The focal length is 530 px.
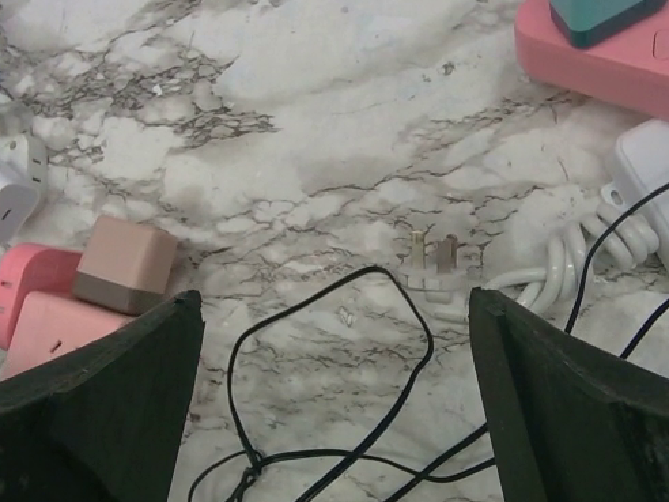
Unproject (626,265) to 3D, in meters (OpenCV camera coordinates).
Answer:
(0.126, 0.007, 0.224)

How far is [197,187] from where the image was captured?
0.325m

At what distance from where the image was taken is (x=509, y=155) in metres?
0.270

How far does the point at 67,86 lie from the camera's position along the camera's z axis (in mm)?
369

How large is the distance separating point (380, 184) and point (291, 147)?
0.058 m

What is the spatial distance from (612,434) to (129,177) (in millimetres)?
328

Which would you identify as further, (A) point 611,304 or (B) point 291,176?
(B) point 291,176

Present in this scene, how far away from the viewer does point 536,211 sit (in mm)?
262

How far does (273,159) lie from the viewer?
0.312 metres

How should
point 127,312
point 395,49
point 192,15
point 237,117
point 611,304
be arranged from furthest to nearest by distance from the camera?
point 192,15, point 237,117, point 395,49, point 127,312, point 611,304

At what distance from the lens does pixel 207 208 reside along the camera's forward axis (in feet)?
1.052

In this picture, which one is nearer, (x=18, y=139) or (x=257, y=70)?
(x=257, y=70)

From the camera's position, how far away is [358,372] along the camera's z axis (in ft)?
0.913

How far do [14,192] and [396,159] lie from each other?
0.227 m

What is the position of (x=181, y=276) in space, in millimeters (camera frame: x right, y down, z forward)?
(-90, 15, 319)

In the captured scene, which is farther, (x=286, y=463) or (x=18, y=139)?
(x=18, y=139)

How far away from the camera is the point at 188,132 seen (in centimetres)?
33.3

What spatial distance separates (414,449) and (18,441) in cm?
22.1

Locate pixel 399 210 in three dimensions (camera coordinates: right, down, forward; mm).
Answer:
(35, -22, 284)

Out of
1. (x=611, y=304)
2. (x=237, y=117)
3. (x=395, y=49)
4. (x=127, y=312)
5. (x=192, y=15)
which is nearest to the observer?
(x=611, y=304)

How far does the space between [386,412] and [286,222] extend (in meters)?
0.116

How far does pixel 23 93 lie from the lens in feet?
1.250

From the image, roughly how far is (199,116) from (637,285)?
26.2cm
